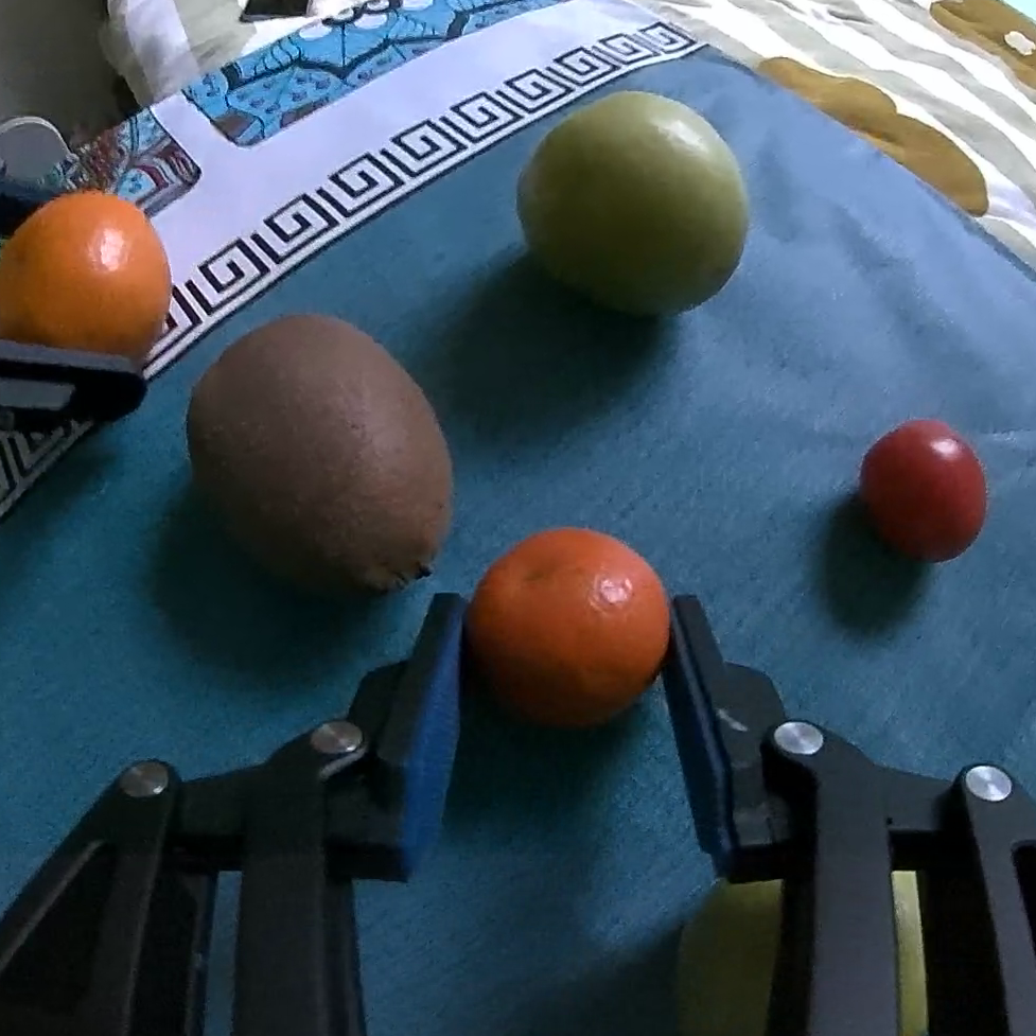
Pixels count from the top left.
Between the orange fruit at (567, 617) and the small red fruit at (920, 474), the one closer to the camera is the orange fruit.
The span of the orange fruit at (567, 617) from edge to edge is 3.4 cm.
From the viewpoint of this photo, the brown kiwi at (314, 440) is 11.2 cm away.
